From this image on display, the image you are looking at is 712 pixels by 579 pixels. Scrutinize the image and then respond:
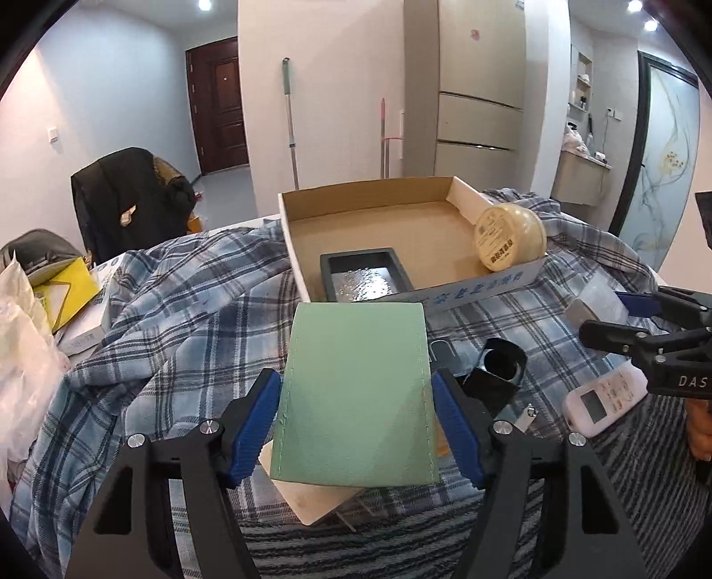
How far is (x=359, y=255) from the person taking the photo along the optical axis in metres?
0.244

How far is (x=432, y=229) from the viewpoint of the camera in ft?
1.019

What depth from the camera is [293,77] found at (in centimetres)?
109.7

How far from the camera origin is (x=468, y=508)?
99 millimetres

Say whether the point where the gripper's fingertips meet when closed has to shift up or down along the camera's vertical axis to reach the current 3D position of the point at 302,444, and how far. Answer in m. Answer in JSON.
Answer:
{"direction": "down", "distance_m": 0.024}

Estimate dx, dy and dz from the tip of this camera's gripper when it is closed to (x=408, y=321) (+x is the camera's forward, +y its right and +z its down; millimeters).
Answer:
(11, 28, -24)

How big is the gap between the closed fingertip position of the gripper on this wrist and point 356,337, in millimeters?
17

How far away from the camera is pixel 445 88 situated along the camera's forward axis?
0.902 metres

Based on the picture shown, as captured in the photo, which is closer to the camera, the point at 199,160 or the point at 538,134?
the point at 538,134

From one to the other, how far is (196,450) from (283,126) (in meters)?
1.635

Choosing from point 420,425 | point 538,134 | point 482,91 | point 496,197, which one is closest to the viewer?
point 420,425

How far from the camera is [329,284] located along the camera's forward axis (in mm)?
219

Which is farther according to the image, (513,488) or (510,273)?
(510,273)

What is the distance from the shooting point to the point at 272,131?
128.3 cm

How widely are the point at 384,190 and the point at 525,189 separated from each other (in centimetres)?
165.8

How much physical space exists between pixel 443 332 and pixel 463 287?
0.038m

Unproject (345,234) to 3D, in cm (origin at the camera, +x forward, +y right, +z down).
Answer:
(29.6, -1.1, -7.2)

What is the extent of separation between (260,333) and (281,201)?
0.477 feet

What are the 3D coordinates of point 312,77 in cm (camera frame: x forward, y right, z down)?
(112.0, -23.8, -122.9)

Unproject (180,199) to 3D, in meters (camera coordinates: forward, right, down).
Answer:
(1.040, -0.832, -0.479)

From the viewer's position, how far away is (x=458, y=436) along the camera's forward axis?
0.265 ft

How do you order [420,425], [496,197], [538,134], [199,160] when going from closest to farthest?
[420,425], [496,197], [538,134], [199,160]

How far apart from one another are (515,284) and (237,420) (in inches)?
10.10

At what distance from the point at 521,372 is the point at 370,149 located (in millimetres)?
1641

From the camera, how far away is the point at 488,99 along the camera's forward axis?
93.6cm

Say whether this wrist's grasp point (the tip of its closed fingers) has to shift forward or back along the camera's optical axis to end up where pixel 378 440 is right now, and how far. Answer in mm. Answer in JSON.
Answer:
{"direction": "back", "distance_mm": 28}

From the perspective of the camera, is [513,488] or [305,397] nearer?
[513,488]
